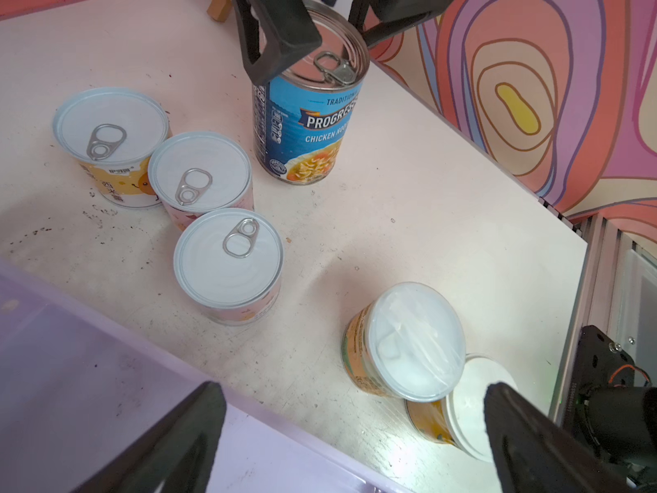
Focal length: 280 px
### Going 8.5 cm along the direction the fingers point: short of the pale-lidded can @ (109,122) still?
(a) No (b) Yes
(b)

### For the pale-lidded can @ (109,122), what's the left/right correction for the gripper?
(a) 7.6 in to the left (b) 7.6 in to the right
(a)

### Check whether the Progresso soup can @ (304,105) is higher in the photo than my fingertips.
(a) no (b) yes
(b)

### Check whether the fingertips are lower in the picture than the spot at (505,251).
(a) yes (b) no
(a)

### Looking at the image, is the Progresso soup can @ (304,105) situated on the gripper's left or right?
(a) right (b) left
(b)

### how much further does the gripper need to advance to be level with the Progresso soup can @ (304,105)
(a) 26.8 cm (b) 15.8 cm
(b)

